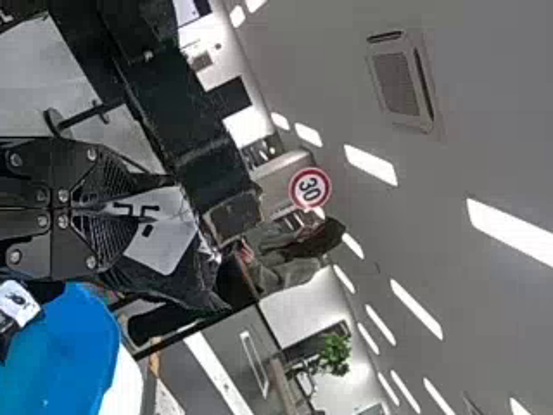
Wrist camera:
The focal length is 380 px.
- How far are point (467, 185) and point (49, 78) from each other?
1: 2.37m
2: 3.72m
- 2: 3.72m
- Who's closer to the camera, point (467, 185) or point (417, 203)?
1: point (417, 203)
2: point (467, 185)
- 2: point (467, 185)
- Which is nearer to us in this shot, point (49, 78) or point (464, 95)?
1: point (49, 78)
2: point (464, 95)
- 2: point (464, 95)
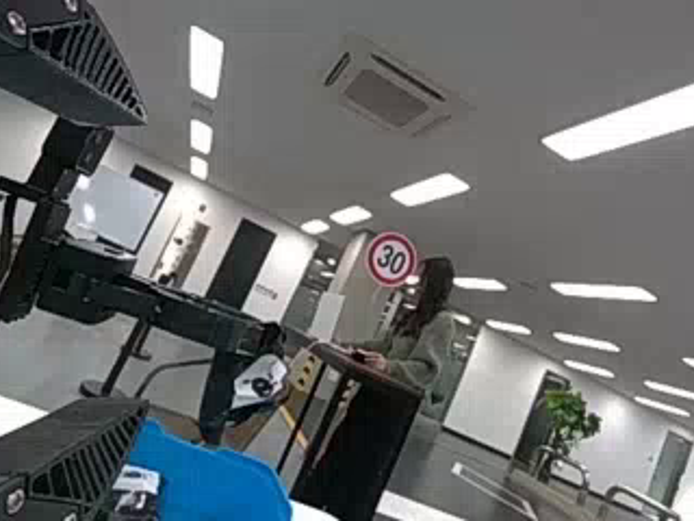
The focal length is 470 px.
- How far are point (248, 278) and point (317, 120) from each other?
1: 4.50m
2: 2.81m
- 2: 2.81m
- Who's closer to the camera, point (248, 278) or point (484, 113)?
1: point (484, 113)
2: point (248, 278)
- 1: point (484, 113)
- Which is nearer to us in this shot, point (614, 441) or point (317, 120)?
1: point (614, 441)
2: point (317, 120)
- 2: point (317, 120)
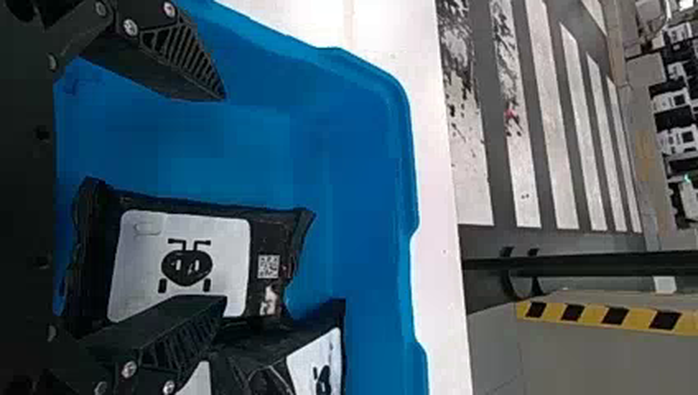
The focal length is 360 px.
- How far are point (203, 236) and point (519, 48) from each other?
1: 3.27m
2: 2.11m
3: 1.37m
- 1: 3.27m
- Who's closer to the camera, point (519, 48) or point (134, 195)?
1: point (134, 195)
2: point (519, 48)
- 1: point (134, 195)
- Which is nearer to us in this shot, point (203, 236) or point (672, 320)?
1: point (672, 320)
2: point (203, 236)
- 2: point (203, 236)
